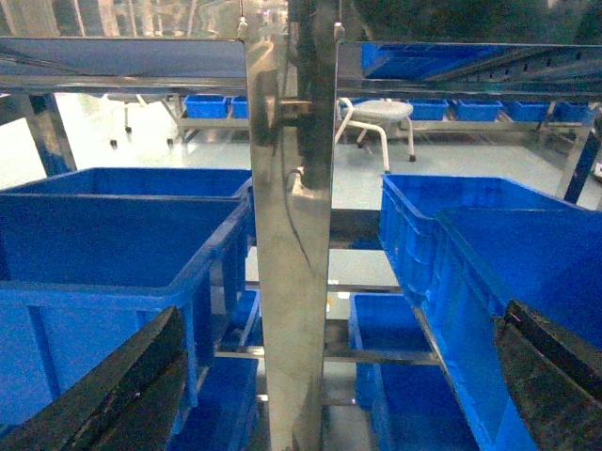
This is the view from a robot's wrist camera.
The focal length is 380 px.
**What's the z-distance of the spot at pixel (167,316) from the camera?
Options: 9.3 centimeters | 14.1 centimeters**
9.3 centimeters

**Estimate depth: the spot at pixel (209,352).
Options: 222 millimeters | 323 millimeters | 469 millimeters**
469 millimeters

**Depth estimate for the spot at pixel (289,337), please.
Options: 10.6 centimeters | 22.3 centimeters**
22.3 centimeters

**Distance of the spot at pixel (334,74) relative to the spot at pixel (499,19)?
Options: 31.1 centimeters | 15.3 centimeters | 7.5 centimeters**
7.5 centimeters

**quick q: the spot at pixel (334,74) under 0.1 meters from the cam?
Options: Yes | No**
No

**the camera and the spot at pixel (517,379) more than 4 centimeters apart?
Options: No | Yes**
Yes

